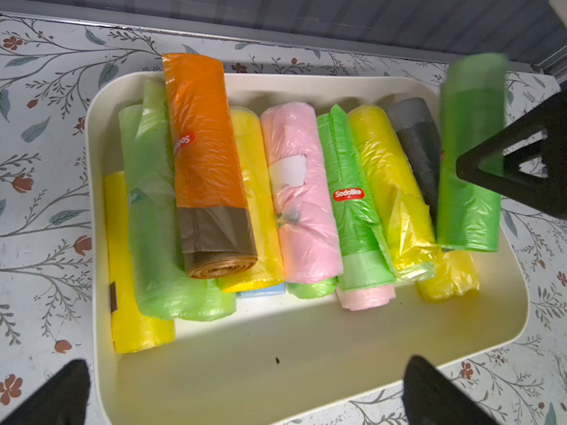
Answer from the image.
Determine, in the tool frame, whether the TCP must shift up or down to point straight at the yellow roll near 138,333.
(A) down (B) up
(A)
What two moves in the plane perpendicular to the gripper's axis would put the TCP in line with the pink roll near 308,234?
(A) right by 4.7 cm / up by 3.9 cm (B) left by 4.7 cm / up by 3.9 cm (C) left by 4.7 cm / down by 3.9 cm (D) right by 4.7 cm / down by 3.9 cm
(D)
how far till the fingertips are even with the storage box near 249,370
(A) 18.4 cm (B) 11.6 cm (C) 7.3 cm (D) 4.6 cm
(B)
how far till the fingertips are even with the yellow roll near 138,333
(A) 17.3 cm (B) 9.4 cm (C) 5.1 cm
(B)
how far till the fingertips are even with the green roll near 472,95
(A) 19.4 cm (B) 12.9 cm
(A)
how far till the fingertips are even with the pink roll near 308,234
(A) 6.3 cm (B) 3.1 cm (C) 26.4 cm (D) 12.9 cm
(D)
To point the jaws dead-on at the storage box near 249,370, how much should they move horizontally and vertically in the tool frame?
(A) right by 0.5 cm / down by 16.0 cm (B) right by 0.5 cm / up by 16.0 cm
(A)
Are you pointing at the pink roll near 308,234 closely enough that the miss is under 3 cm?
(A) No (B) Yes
(A)
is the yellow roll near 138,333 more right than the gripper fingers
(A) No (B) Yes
(A)
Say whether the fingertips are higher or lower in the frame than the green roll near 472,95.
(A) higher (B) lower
(B)
